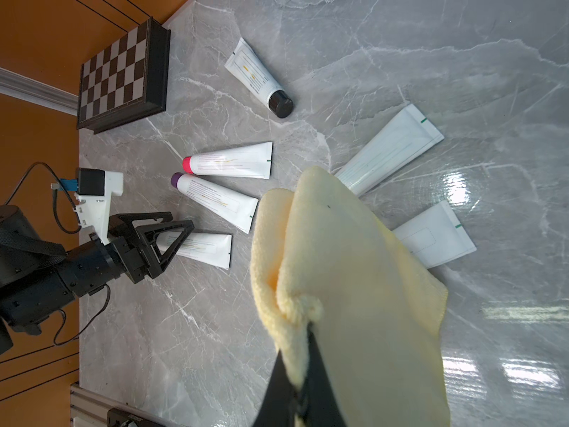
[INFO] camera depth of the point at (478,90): 213 mm
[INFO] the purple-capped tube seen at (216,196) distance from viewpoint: 375 mm
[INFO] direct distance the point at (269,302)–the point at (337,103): 266 mm
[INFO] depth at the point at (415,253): 235 mm
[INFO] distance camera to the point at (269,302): 92 mm
